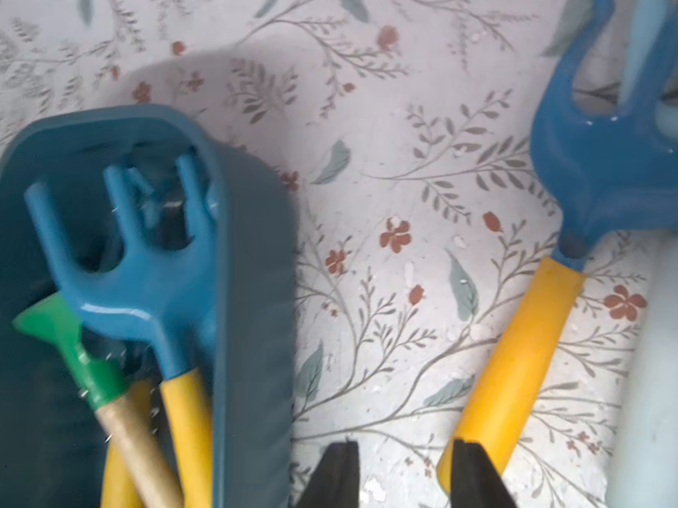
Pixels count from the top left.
The left-right offset of the dark teal plastic storage box at 254,314 with respect to the end effector is 66 mm left.
The Euclidean distance from the gripper fingertips to the blue rake at 622,165 is 126 mm.
The forward offset of the dark teal plastic storage box at 254,314 from the gripper's fingertips along the approach axis is 86 mm.
